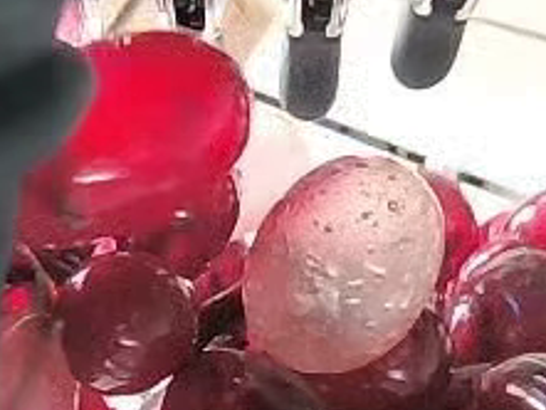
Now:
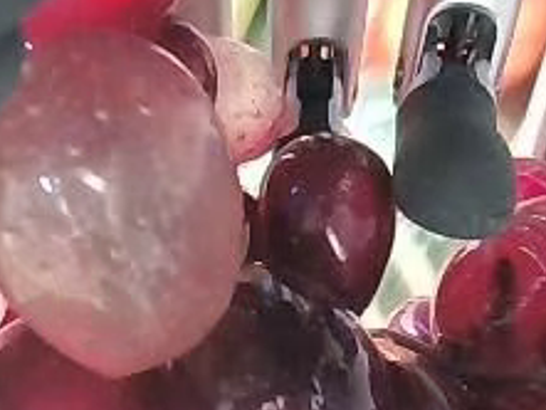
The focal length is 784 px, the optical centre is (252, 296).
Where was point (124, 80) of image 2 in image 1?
moved
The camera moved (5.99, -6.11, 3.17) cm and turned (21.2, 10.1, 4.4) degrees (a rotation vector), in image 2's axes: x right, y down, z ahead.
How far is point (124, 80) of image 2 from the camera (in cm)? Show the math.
Same point in image 1: it moved, so can't triangulate
Estimated depth ≈ 7.3 cm
